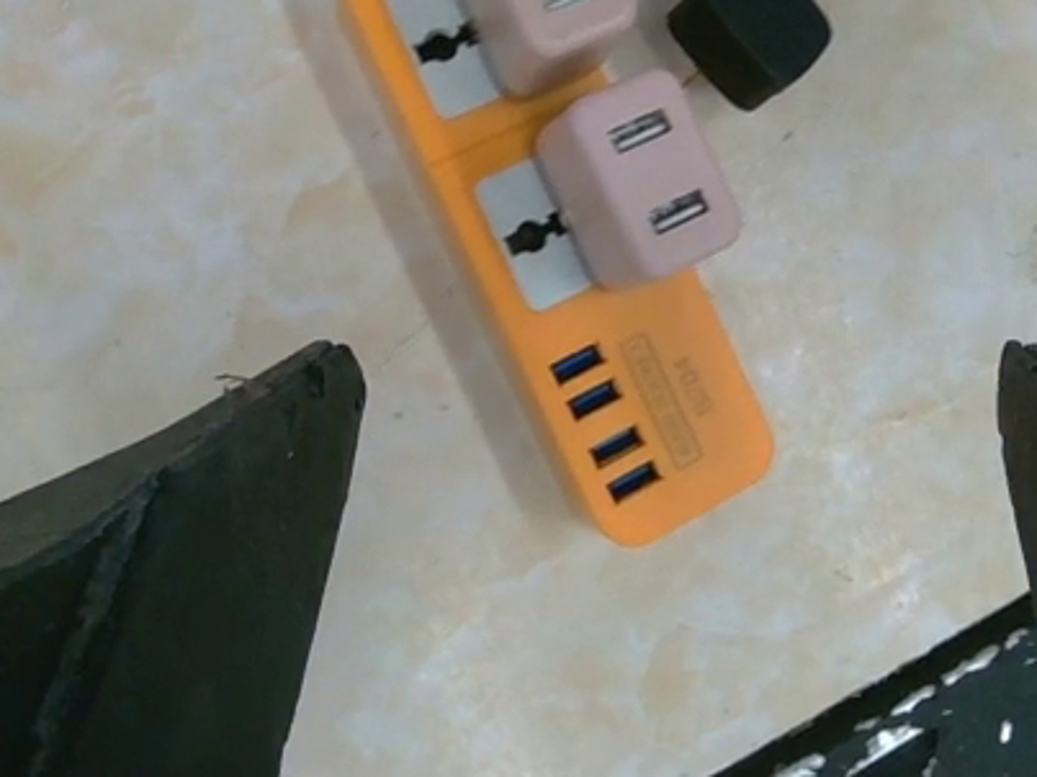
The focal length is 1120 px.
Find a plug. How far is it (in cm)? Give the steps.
Pixel: (624, 158)
Edges: (593, 92), (678, 271)
Apparent size = sqrt((678 - 593)^2 + (271 - 92)^2) = 198 px
Physical size ≈ 4.0 cm
Depth = focal length * physical size / apparent size = 1120 * 4.0 / 198 = 22.6 cm
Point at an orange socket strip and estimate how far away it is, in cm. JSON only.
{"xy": [624, 369], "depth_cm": 26.4}
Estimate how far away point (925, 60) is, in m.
0.331
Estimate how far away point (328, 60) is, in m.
0.282
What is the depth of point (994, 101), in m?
0.336
